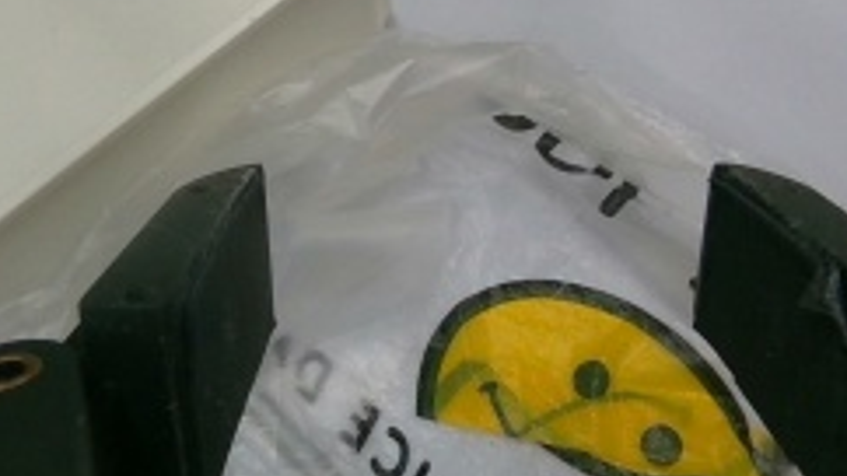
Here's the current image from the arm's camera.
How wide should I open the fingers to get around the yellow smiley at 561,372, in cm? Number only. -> 5.1
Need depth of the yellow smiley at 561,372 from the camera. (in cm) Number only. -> 23.8
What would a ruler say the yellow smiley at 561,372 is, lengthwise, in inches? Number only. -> 3.8
